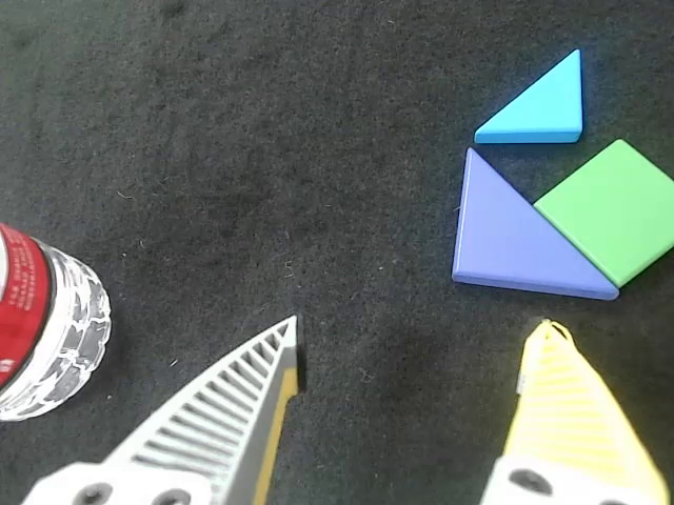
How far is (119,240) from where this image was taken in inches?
7.50

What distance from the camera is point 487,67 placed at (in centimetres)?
18.2

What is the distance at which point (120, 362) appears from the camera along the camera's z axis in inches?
6.78

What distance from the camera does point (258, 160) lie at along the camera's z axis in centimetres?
19.0

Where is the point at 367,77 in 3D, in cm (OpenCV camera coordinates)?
(1.7, -6.8, 19.3)

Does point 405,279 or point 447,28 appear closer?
point 405,279

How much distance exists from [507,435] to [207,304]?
10.6 centimetres

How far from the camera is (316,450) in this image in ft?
0.486

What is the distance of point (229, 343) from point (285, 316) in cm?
2.2

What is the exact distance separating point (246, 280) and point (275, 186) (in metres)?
0.038

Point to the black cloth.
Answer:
(211, 158)

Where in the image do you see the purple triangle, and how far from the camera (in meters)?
(506, 247), 0.147 meters

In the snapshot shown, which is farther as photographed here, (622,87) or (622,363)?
(622,87)

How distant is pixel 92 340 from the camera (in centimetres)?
15.9

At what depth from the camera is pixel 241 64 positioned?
0.209 m

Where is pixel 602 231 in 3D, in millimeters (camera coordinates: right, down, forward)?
(82, -5, 142)

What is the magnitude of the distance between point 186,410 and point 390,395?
0.077m

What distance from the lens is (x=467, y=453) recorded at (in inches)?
5.48

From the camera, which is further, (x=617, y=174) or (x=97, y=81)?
(x=97, y=81)
